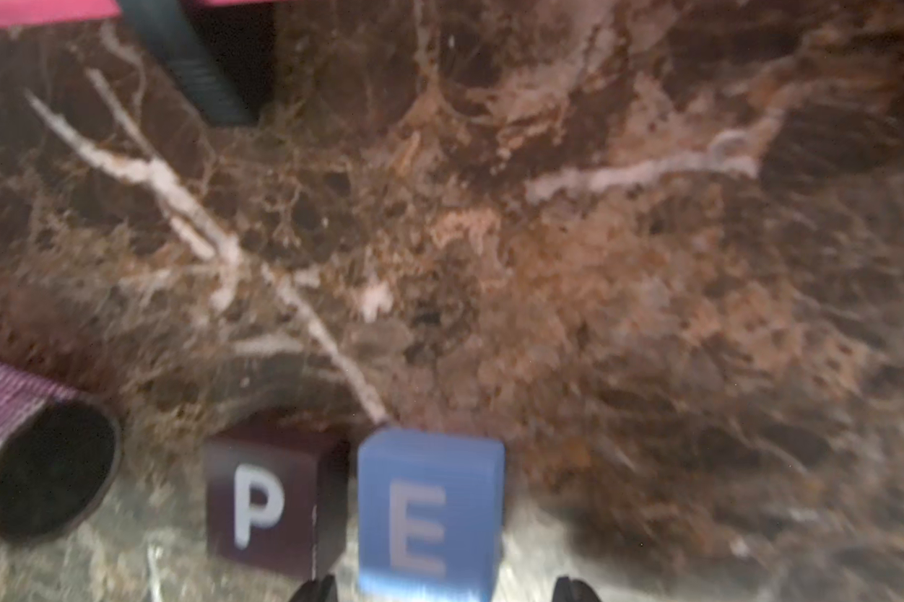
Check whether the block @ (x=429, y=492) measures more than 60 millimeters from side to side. No.
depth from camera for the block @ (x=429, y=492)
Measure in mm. Roughly 101 millimeters.
